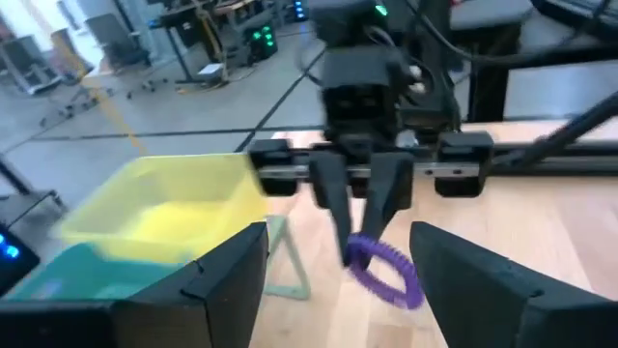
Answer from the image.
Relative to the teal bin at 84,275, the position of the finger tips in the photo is higher.
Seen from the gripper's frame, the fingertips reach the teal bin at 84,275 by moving 0.225 metres left, 0.132 metres down and 0.145 metres forward.
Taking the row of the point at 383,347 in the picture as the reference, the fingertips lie above it.
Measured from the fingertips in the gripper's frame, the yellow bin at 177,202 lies 0.185 metres left, 0.113 metres down and 0.272 metres forward.
